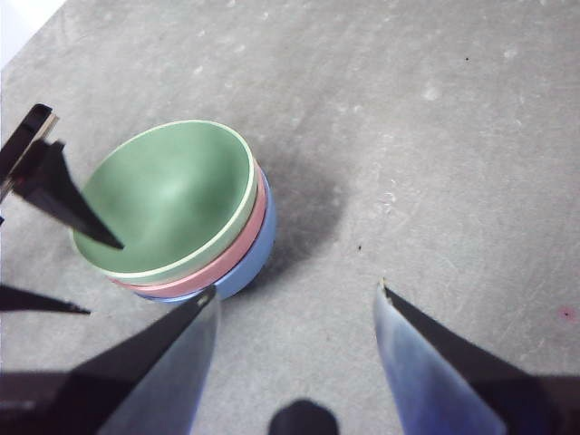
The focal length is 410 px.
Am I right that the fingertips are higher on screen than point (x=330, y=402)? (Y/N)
Y.

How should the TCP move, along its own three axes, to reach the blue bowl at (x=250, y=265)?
3.6cm left; 8.0cm down; 17.0cm forward.

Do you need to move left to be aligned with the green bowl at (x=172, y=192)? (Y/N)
Y.

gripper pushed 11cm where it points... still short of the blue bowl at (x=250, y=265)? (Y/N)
Y.

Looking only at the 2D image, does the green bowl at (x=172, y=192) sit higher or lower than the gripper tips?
Higher.

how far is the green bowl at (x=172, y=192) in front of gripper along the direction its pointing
25.5cm.

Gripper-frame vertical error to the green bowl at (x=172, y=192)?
4.7cm down.

